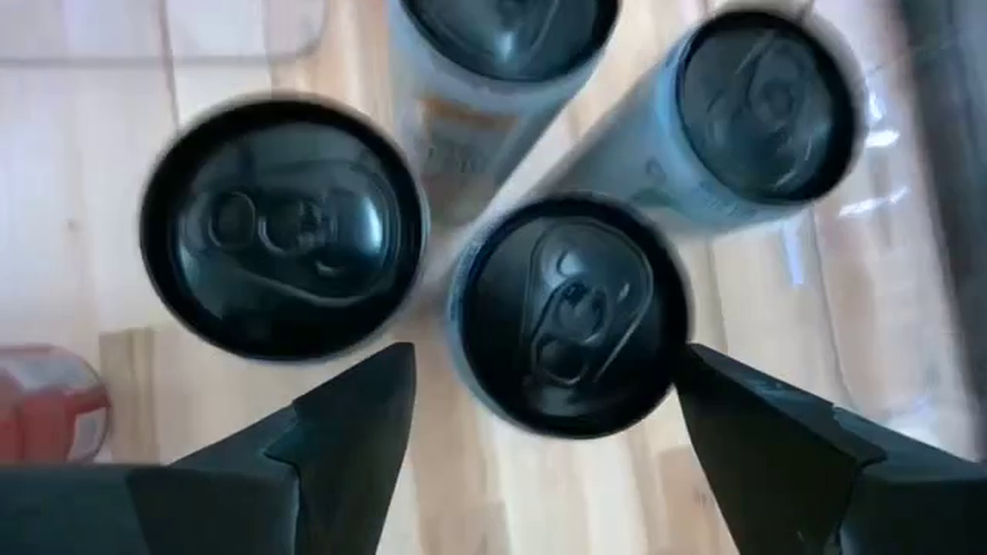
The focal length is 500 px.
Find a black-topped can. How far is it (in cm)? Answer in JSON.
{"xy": [286, 208], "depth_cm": 10.2}
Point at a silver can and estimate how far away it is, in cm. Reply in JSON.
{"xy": [720, 147], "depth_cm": 12.2}
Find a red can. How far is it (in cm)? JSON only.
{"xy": [53, 390], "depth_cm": 19.1}
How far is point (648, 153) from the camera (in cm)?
13.3
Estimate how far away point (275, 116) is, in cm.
10.2
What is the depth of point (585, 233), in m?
0.109
